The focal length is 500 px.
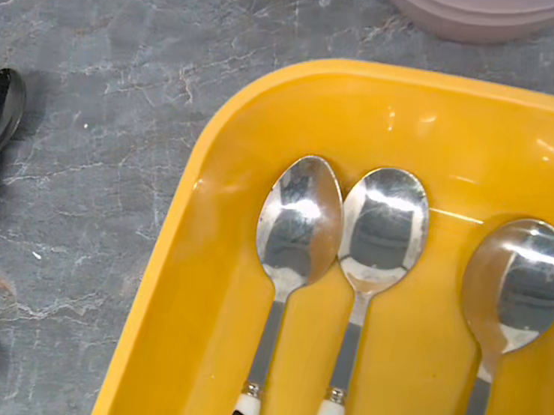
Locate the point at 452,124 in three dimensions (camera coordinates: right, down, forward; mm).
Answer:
(63, -27, 203)

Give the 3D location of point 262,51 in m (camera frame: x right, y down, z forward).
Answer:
(-0.010, -0.076, 0.284)

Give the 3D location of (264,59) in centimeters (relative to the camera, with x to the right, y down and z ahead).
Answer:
(-0.9, -7.2, 28.2)

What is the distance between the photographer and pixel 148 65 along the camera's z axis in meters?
0.285

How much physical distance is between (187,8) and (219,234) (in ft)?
0.488

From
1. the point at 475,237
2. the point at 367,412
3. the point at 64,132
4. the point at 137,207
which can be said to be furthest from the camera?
the point at 64,132

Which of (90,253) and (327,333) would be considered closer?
(327,333)

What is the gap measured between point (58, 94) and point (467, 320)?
23.6 cm

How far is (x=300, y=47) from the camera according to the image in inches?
11.15

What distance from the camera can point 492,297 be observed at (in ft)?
0.683

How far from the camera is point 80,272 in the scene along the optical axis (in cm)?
23.8

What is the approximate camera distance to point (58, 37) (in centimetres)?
29.8

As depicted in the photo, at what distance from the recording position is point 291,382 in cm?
20.9

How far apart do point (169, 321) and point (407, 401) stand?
0.334 feet

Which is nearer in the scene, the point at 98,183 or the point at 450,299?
the point at 450,299

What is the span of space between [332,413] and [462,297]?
72mm

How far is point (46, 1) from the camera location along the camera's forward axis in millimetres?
309

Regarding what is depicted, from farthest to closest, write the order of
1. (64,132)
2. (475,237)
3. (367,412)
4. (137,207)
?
(64,132) > (137,207) > (475,237) > (367,412)

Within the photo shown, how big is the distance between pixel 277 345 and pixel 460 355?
75 millimetres

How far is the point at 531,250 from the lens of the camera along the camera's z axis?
0.208 m

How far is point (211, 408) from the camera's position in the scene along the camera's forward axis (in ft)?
0.673

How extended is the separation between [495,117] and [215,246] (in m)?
0.111

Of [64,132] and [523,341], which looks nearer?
[523,341]
